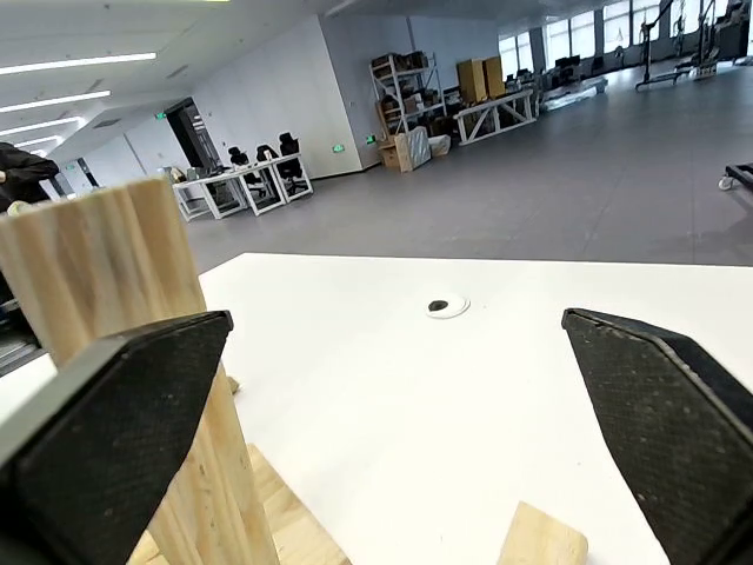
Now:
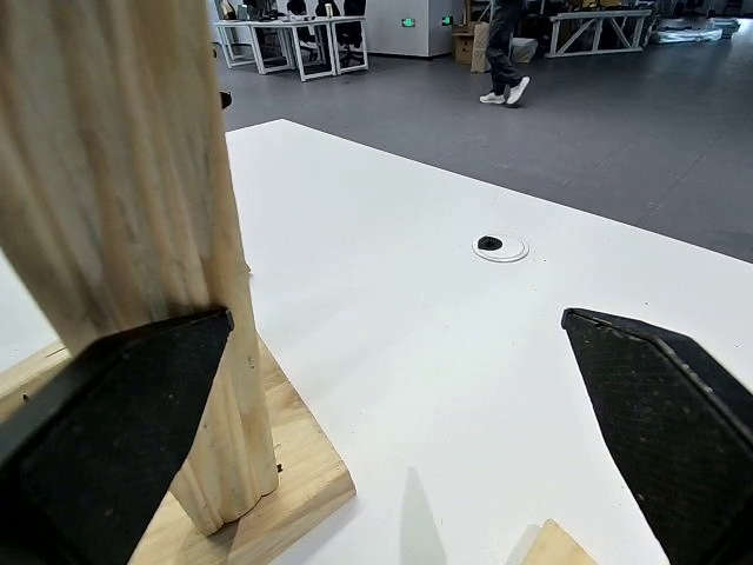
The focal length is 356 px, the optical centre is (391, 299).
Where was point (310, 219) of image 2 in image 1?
[285, 327]
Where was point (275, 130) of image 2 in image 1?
[241, 263]
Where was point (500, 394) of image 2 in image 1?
[470, 421]
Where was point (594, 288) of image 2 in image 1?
[527, 318]
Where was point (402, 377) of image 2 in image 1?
[389, 431]
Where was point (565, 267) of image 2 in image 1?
[501, 308]
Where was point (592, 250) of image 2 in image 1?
[519, 289]
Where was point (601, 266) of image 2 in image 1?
[528, 299]
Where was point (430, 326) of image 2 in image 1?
[403, 384]
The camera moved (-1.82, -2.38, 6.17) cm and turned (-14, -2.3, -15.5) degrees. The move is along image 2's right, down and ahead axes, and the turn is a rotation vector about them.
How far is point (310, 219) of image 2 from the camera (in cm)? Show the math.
Match in image 1: (285, 327)
Lens distortion: small
With the camera's turn undone = (285, 327) rotated by (14, 2.3, 15.5) degrees = (306, 213)
Shift in y = 213 - 219 = -6 px, too small to triangulate
Depth by eye ≈ 47.3 cm
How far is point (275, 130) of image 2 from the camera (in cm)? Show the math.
Match in image 1: (241, 263)
Lens distortion: small
With the camera's turn undone = (241, 263) rotated by (14, 2.3, 15.5) degrees = (275, 133)
Shift in y = 133 - 130 = 3 px, too small to triangulate
Depth by eye ≈ 81.2 cm
